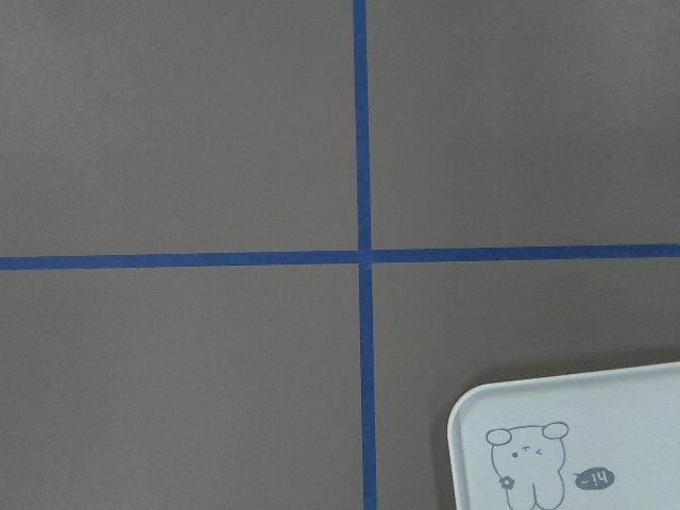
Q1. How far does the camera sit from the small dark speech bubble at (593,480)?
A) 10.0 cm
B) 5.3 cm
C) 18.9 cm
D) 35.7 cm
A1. D)

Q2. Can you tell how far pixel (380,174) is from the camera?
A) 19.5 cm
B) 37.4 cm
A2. B)

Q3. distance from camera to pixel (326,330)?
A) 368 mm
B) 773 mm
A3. A)

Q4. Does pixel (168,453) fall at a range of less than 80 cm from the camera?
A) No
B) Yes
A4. B)

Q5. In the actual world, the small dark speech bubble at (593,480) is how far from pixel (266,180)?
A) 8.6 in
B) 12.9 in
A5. B)

